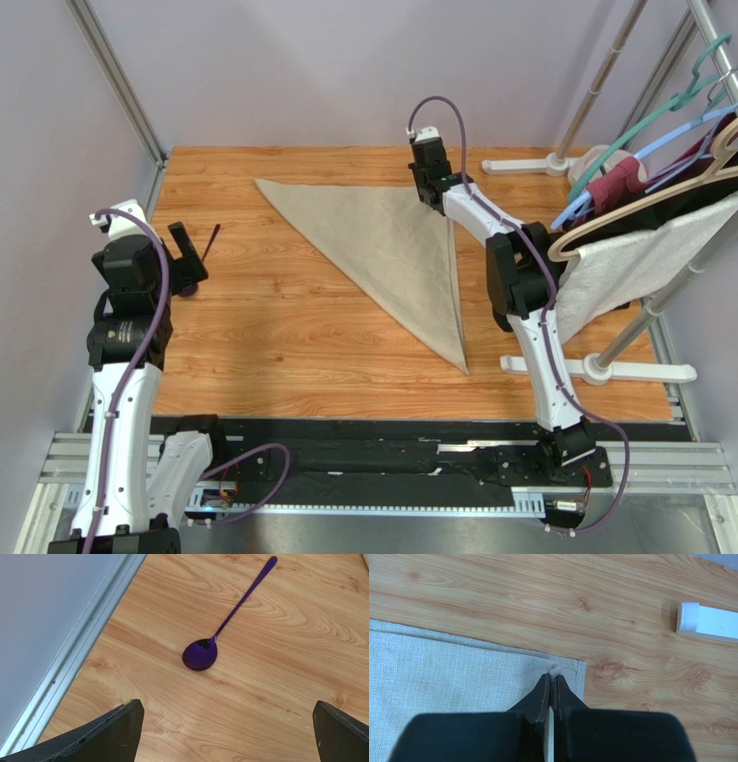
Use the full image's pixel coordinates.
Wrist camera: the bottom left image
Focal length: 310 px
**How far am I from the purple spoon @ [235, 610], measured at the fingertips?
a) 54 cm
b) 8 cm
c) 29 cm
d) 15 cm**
c) 29 cm

